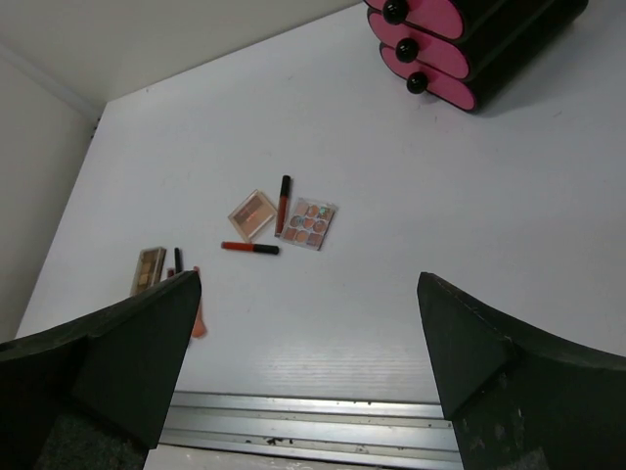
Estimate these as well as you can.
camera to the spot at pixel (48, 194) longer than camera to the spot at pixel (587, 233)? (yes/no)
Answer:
yes
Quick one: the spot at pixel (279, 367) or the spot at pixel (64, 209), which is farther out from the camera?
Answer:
spot at pixel (64, 209)
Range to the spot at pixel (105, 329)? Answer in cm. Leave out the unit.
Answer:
8.8
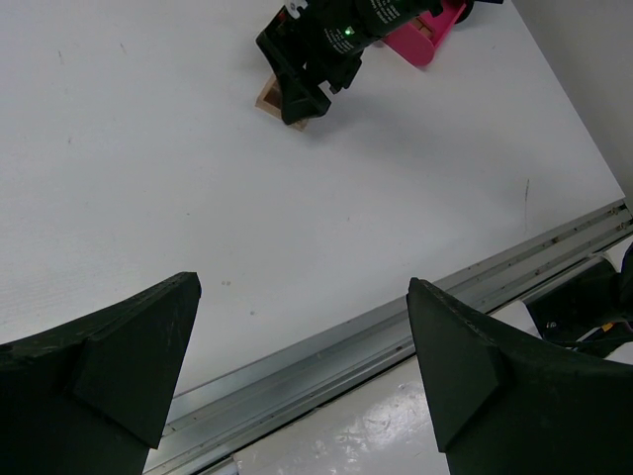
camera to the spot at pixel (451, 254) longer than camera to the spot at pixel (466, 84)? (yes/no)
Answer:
no
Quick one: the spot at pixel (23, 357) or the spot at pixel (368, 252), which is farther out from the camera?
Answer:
spot at pixel (368, 252)
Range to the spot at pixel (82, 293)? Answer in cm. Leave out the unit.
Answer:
34.6
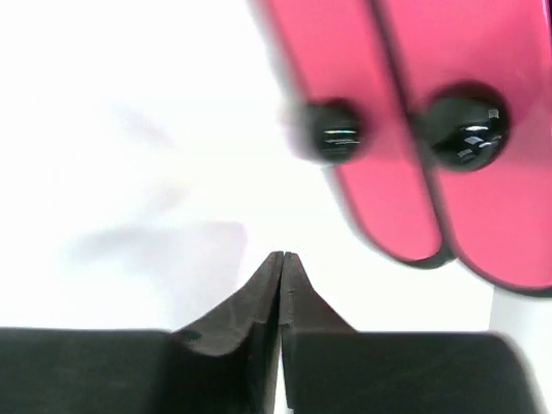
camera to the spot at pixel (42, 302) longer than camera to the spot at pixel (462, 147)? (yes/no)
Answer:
yes
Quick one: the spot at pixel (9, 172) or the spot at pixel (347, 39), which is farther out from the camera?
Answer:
spot at pixel (347, 39)
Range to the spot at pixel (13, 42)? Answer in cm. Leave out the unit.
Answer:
13.6
